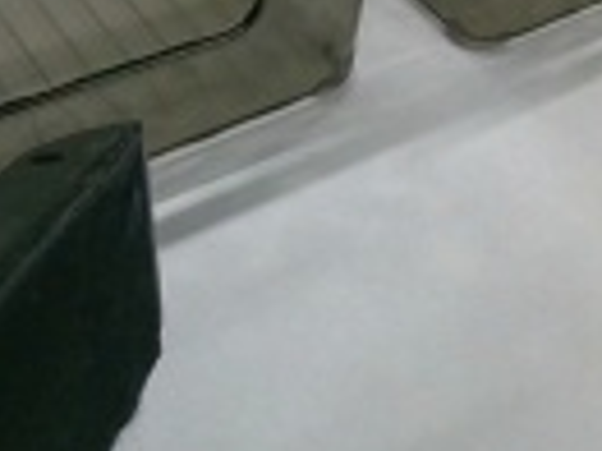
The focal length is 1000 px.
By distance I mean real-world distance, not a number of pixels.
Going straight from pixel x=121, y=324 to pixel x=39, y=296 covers 0.018 meters.
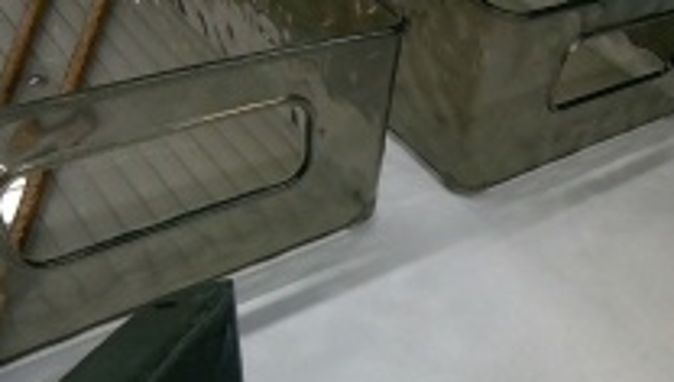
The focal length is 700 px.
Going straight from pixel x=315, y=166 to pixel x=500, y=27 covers 0.074 meters.
